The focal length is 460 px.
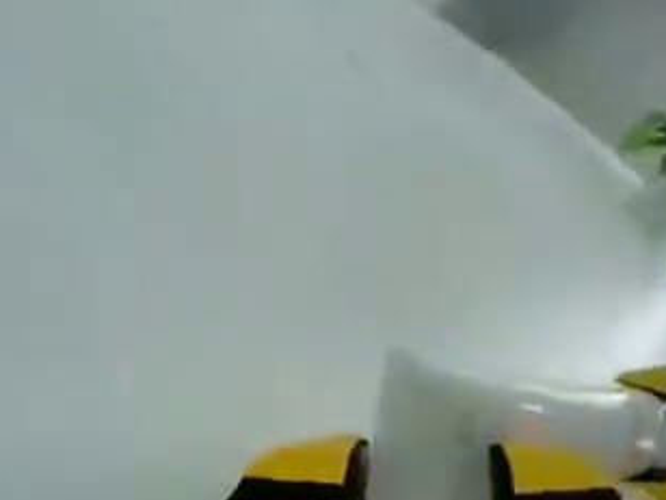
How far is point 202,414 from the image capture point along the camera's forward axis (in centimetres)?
11.7

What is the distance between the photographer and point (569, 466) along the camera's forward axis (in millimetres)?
84

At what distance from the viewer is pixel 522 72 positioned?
266.6cm

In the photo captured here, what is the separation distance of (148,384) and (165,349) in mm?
12

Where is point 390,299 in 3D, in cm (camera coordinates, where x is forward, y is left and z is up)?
(19.2, -2.4, -2.1)

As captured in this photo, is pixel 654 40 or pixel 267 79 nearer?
pixel 267 79

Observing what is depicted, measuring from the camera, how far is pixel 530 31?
263.3cm

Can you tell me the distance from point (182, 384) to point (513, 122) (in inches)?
23.64

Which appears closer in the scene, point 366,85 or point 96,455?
point 96,455

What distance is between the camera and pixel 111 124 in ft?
0.536

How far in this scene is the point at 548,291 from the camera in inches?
11.40

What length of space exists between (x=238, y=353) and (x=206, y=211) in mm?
57

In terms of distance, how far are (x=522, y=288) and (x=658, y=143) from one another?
91.4 cm

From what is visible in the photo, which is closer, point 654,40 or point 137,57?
point 137,57

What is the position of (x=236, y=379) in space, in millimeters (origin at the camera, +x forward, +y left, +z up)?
(130, 29, -38)

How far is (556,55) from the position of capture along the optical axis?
246.7 centimetres

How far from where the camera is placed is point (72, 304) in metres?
0.114
